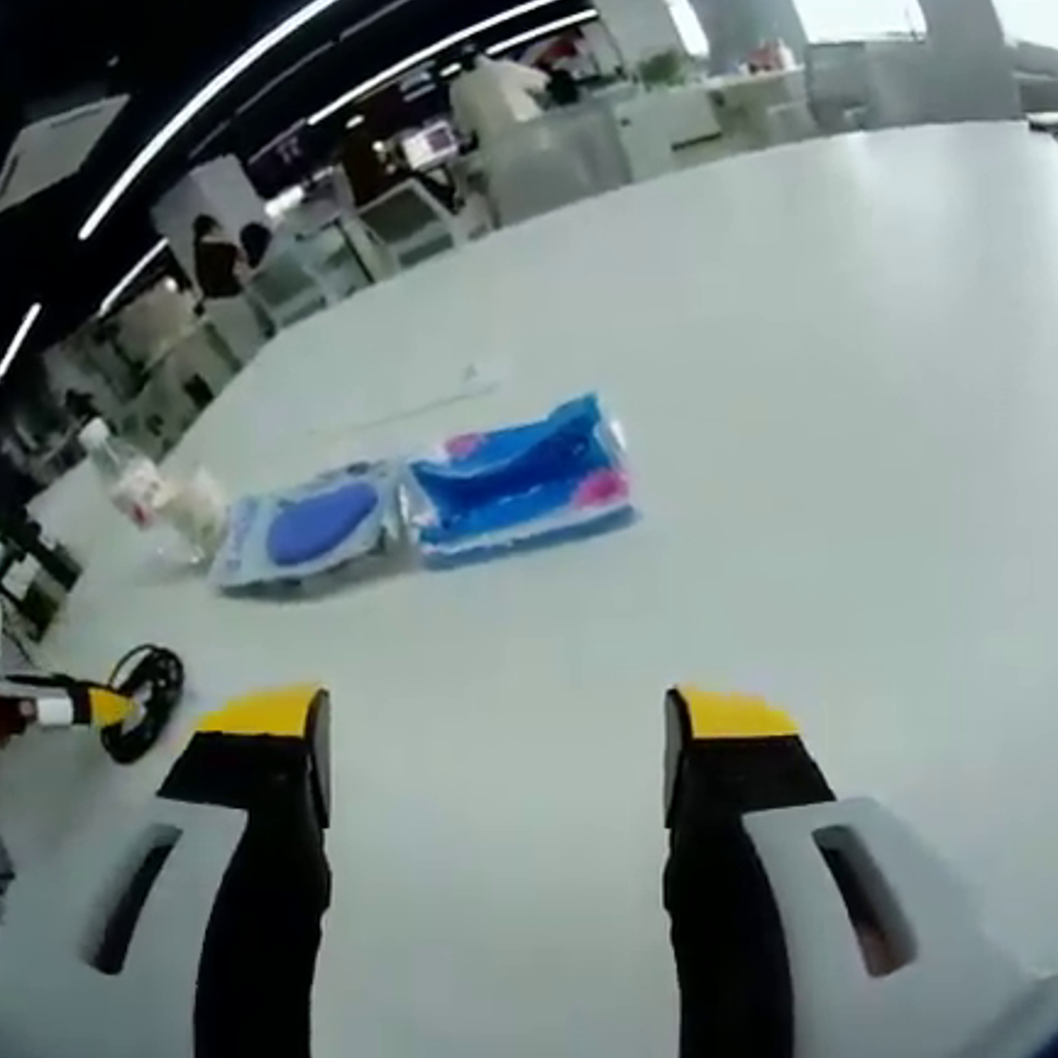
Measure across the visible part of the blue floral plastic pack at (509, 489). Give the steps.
Real span ≈ 13.4 cm
Endpoints: (409, 522), (620, 454)
Span in the image = √((620 - 409)² + (522 - 454)²) = 222 px
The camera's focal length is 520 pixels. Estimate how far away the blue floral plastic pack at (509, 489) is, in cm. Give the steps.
Depth = focal length · real span / span in the image = 520 · 13.4 / 222 = 31.4 cm
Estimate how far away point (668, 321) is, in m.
0.400
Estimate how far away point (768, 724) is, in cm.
7.9
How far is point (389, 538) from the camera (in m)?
0.318
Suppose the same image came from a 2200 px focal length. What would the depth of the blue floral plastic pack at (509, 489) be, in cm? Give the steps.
Depth = focal length · real span / span in the image = 2200 · 13.4 / 222 = 132.8 cm
